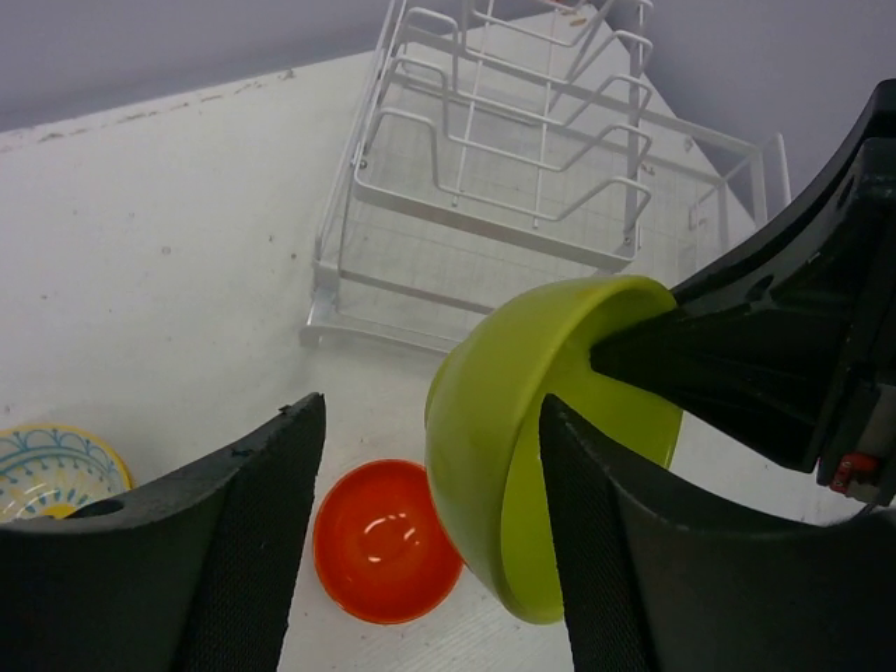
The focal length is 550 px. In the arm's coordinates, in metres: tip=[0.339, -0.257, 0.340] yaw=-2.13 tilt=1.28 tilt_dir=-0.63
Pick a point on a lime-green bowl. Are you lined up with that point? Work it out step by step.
Lime-green bowl: at (483, 420)
Going straight down, the gripper lands at: (346, 533)
Gap right in the picture ≈ 0.013 m
Gap up in the picture ≈ 0.001 m
Picture right, in the arm's axes = (cos(yaw), sin(yaw)) = (cos(-2.13), sin(-2.13)) = (-0.531, -0.848)
Picture up, in the arm's axes = (-sin(yaw), cos(yaw)) = (0.848, -0.531)
Move = gap right × picture right + gap up × picture up = 0.013 × (-0.531, -0.848) + 0.001 × (0.848, -0.531) = (-0.006, -0.012) m
Target = tip + move = (0.339, -0.257) + (-0.006, -0.012) = (0.333, -0.269) m
Length of the move = √((-0.006)² + (-0.012)²) = 0.013 m
Lined up (within 0.02 m)? 0.013 < 0.02, so yes
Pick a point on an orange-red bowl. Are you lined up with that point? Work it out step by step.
Orange-red bowl: at (378, 539)
Going straight down, the gripper lands at: (346, 533)
Gap right in the picture ≈ 0.026 m
Gap up in the picture ≈ -0.004 m
Picture right, in the arm's axes = (cos(yaw), sin(yaw)) = (cos(-2.13), sin(-2.13)) = (-0.531, -0.848)
Picture up, in the arm's axes = (-sin(yaw), cos(yaw)) = (0.848, -0.531)
Move = gap right × picture right + gap up × picture up = 0.026 × (-0.531, -0.848) + (-0.004) × (0.848, -0.531) = (-0.017, -0.020) m
Target = tip + move = (0.339, -0.257) + (-0.017, -0.020) = (0.322, -0.277) m
Length of the move = √((-0.017)² + (-0.020)²) = 0.026 m
Lined up (within 0.02 m)? 0.026 ≥ 0.02, so no
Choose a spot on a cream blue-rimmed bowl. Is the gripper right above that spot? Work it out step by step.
Cream blue-rimmed bowl: at (49, 469)
Going straight down, the gripper lands at: (346, 533)
Gap right in the picture ≈ -0.206 m
Gap up in the picture ≈ 0.036 m
Picture right, in the arm's axes = (cos(yaw), sin(yaw)) = (cos(-2.13), sin(-2.13)) = (-0.531, -0.848)
Picture up, in the arm's axes = (-sin(yaw), cos(yaw)) = (0.848, -0.531)
Move = gap right × picture right + gap up × picture up = -0.206 × (-0.531, -0.848) + 0.036 × (0.848, -0.531) = (0.140, 0.156) m
Target = tip + move = (0.339, -0.257) + (0.140, 0.156) = (0.479, -0.101) m
Length of the move = √(0.140² + 0.156²) = 0.210 m
Lined up (within 0.02 m)? 0.210 ≥ 0.02, so no
